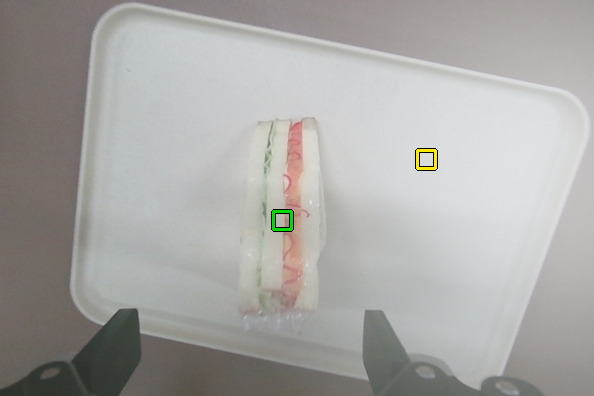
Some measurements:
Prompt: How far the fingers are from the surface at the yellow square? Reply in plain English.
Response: 19.5 cm.

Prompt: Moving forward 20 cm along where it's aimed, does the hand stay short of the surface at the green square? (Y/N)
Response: N

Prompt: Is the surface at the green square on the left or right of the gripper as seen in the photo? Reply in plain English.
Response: Right, that's it.

